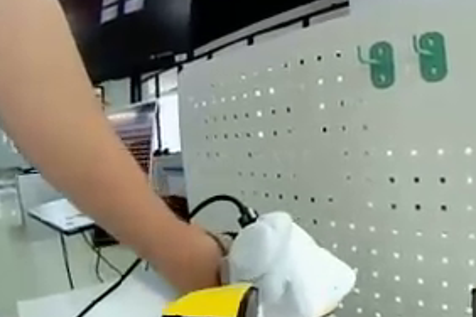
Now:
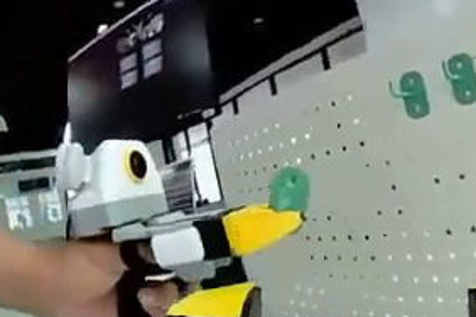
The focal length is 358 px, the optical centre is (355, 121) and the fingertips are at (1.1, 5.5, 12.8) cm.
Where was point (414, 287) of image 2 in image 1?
[351, 256]
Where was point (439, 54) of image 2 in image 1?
[413, 30]
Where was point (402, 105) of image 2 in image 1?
[368, 72]
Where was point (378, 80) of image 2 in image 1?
[349, 44]
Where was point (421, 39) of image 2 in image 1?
[399, 12]
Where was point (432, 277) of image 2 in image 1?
[372, 250]
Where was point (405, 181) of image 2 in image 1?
[359, 148]
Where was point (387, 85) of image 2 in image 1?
[356, 49]
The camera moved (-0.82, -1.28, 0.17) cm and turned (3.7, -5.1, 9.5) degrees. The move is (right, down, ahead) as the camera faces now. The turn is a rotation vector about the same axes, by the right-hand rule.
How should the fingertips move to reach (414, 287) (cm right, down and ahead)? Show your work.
Match in image 1: (351, 256)
Lens distortion: too large to triangulate
Depth ≈ 35.5 cm
Right of the camera ≈ 6.3 cm
Down from the camera ≈ 18.0 cm
From the fingertips = (right, down, depth) - fingertips = (6.3, 18.0, 35.5) - (1.1, 5.5, 12.8) = (5.2, 12.5, 22.7) cm
Between the fingers? no
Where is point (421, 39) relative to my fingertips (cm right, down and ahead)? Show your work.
Match in image 1: (399, 12)
Lens distortion: too large to triangulate
Depth ≈ 32.8 cm
Right of the camera ≈ 6.2 cm
Down from the camera ≈ -7.8 cm
From the fingertips = (right, down, depth) - fingertips = (6.2, -7.8, 32.8) - (1.1, 5.5, 12.8) = (5.1, -13.3, 20.0) cm
Between the fingers? no
